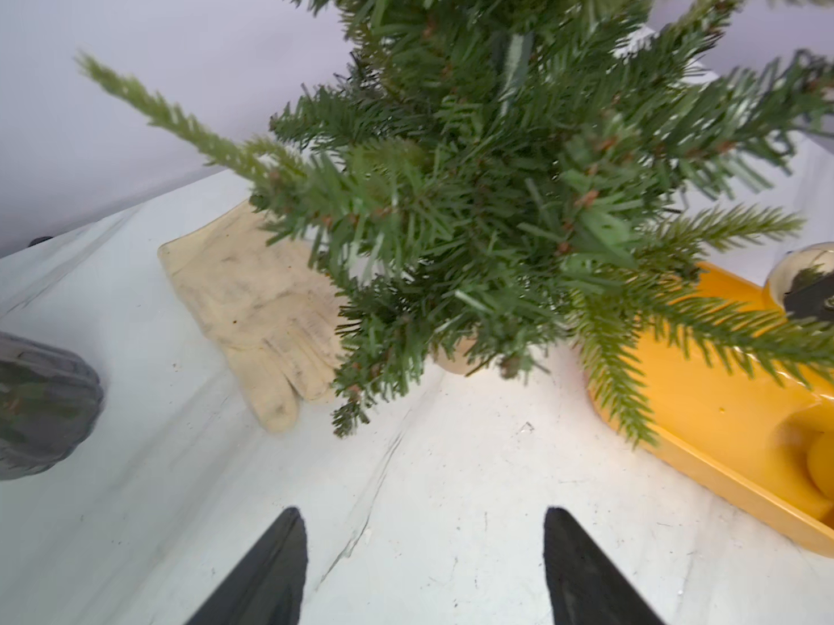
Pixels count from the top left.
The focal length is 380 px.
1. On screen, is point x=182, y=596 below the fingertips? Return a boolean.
true
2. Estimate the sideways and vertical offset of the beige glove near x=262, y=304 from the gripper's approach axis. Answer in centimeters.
left by 17.0 / down by 8.2
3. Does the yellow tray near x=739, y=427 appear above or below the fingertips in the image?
above
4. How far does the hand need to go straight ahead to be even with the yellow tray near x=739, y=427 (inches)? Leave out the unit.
7.8
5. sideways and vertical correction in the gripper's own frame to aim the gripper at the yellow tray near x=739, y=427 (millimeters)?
right by 276 / down by 151
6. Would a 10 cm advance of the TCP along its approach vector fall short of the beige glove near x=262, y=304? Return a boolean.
true
